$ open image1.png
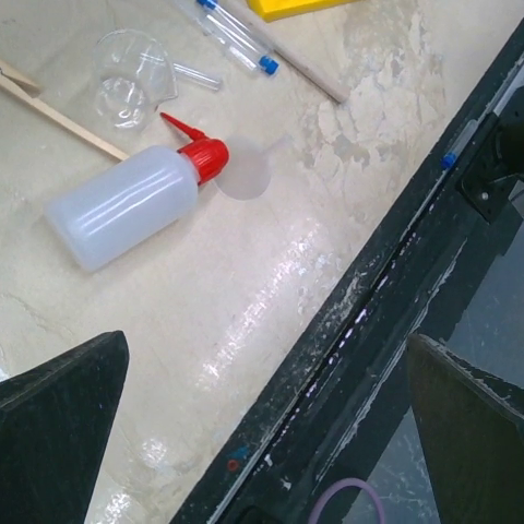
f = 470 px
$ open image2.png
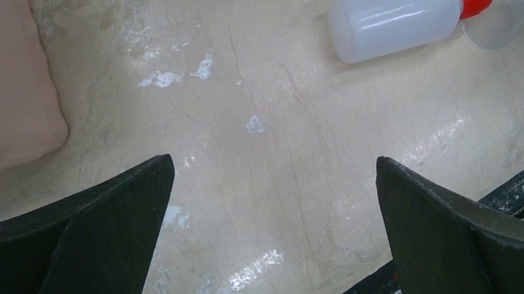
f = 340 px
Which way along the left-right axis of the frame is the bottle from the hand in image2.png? right
